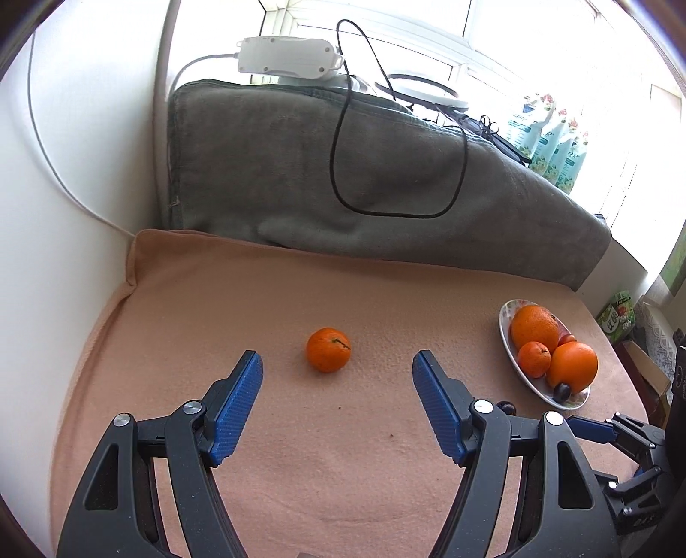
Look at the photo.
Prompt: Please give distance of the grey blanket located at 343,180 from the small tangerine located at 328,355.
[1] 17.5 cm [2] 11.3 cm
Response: [1]

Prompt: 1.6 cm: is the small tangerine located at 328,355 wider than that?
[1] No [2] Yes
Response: [2]

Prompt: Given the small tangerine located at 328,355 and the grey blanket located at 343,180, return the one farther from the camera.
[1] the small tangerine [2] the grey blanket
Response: [2]

